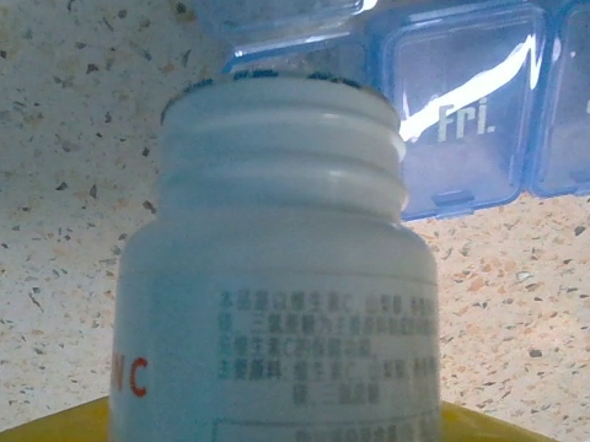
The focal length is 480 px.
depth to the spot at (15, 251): 12.3 centimeters
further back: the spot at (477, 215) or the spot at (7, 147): The spot at (477, 215)
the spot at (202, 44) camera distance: 10.1 centimeters
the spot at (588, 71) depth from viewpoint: 8.9 centimeters
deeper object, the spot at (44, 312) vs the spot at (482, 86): The spot at (44, 312)
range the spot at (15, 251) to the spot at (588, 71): 13.6 centimeters
